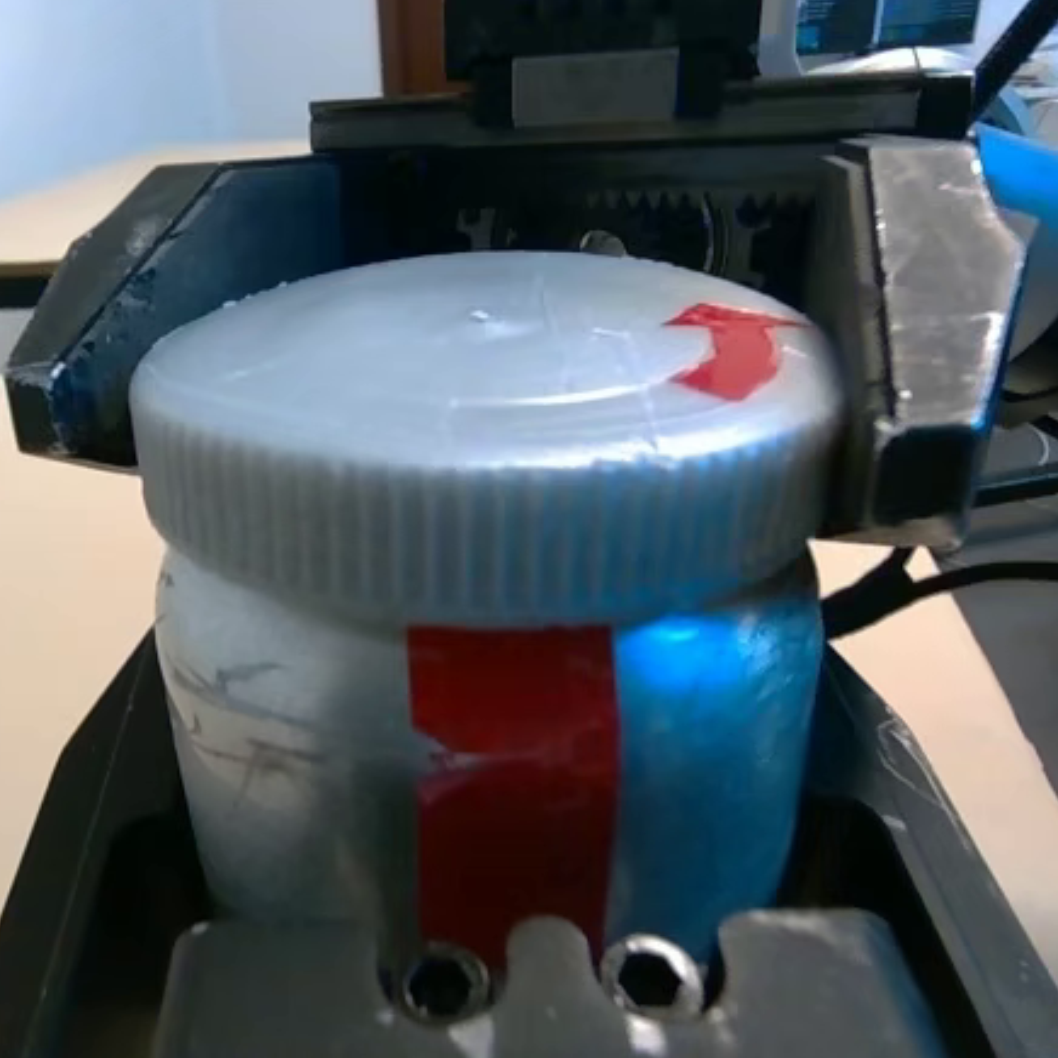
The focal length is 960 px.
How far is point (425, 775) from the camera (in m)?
0.073
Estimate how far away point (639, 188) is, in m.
0.128
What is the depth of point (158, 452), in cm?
7.8
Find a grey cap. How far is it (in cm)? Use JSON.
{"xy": [476, 435], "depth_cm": 6.8}
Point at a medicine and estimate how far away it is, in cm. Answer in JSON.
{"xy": [481, 503], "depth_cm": 6.6}
